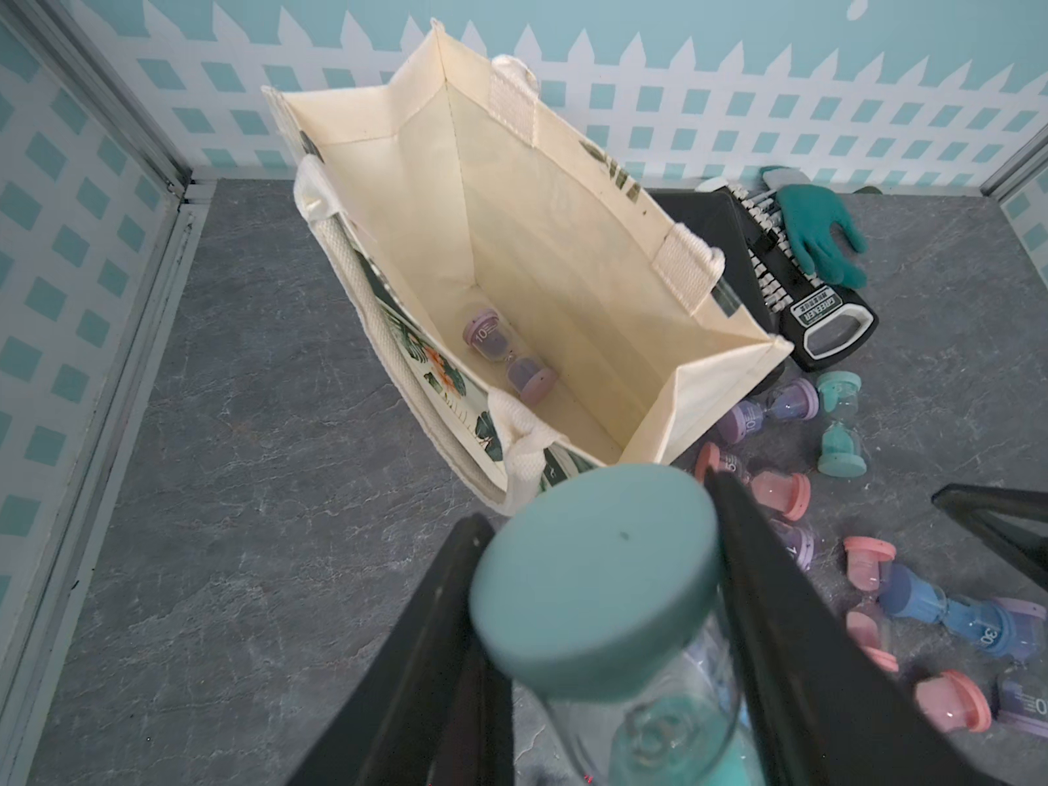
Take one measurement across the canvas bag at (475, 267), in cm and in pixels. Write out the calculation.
Actual size ≈ 16.1 cm
Edges: (373, 346), (615, 161)
Size in pixels = sqrt((615 - 373)^2 + (346 - 161)^2) = 305 px
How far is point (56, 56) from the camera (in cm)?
40.8
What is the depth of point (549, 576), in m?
0.078
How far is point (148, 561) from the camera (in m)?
0.352
